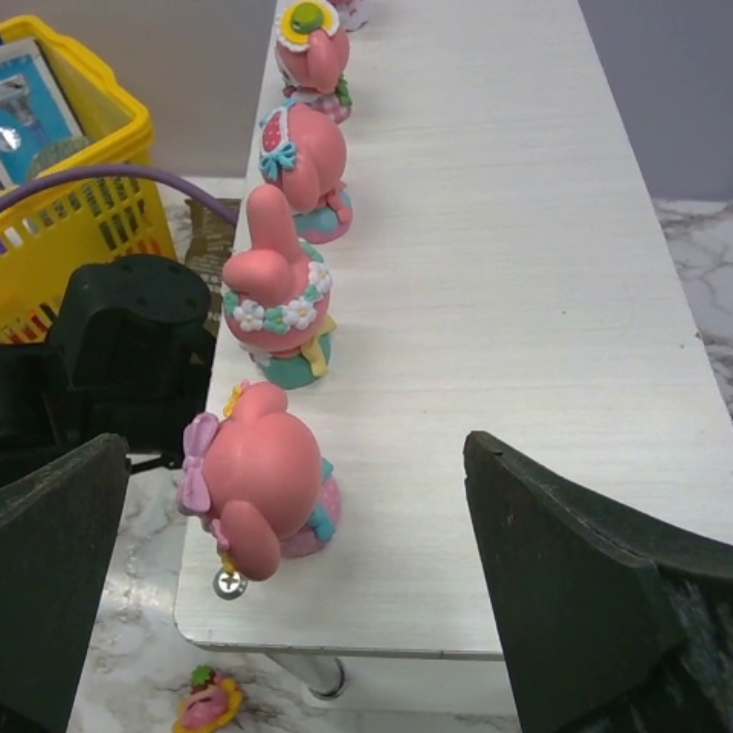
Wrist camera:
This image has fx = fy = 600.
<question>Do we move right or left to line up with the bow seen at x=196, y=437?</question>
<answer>left</answer>
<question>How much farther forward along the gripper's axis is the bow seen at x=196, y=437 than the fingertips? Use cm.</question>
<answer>1.8 centimetres</answer>
